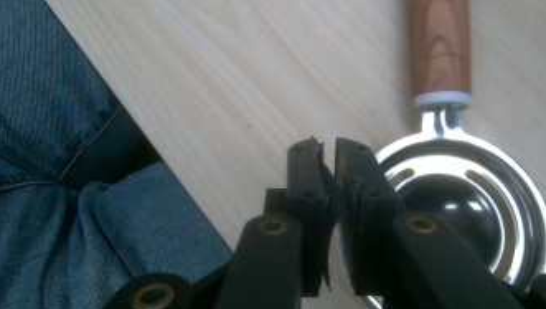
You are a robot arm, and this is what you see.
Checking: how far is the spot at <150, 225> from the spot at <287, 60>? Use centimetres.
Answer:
13.8
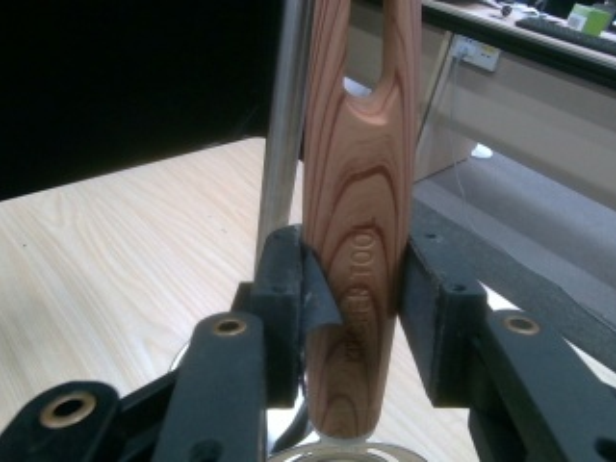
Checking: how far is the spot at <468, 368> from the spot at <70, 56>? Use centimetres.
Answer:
124.7
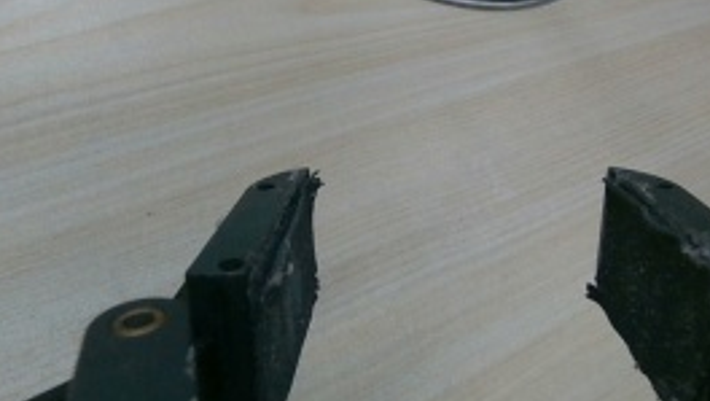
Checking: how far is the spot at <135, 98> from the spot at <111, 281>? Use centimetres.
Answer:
5.6
